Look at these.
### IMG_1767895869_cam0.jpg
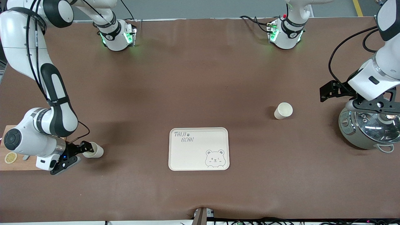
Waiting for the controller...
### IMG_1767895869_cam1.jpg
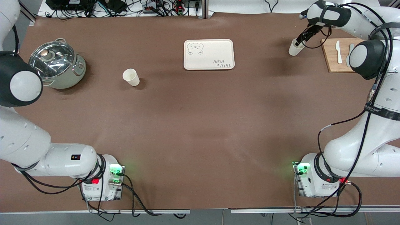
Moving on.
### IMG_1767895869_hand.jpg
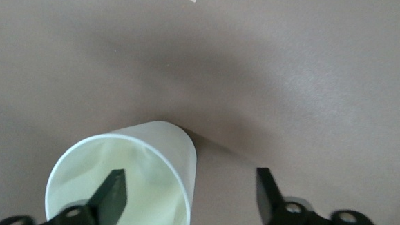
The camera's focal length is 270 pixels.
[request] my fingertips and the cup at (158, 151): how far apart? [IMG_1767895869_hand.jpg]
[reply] 4.7 cm.
